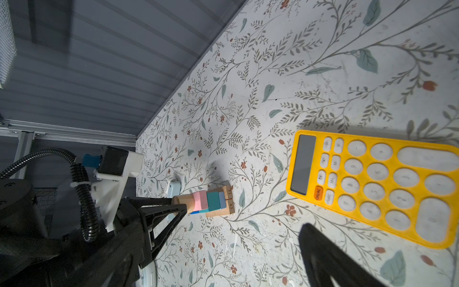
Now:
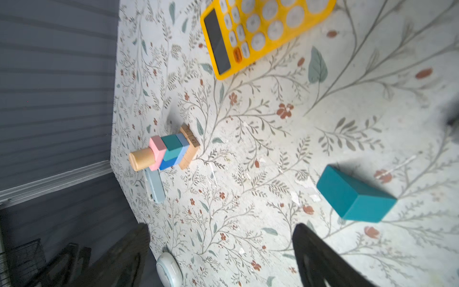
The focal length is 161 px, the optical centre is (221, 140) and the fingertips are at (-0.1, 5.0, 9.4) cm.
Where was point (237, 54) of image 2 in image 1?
[319, 193]
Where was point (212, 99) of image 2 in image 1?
[268, 191]
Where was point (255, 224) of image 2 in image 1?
out of view
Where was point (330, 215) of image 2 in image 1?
out of view
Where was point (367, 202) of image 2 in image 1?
out of view
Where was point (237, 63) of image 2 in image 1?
[314, 198]
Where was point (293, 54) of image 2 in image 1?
[375, 236]
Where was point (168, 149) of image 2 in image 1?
[208, 208]
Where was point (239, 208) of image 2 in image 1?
out of view
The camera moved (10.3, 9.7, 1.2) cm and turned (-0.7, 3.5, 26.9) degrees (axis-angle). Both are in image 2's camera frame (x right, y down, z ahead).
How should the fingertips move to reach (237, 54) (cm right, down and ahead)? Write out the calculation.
Same point in image 1: (319, 193)
Lens distortion: small, but non-square pixels can throw off triangulation
Depth by eye ≈ 19.3 cm
Right of the camera ≈ 2.0 cm
Down from the camera ≈ -9.6 cm
From the fingertips = (right, down, depth) - fingertips = (2.0, -9.6, 19.3) - (-0.1, 5.0, 9.4) = (2.1, -14.6, 9.9) cm
If I closed now, would that point be between the fingertips? no
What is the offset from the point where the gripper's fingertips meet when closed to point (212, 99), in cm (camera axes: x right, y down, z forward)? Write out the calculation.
Same point in image 1: (268, 191)
Lens distortion: small, but non-square pixels can throw off triangulation
Depth by eye ≈ 25.9 cm
Right of the camera ≈ -1.5 cm
Down from the camera ≈ -6.1 cm
From the fingertips = (right, down, depth) - fingertips = (-1.5, -6.1, 25.9) - (-0.1, 5.0, 9.4) = (-1.4, -11.1, 16.5) cm
If I closed now, would that point be between the fingertips? no
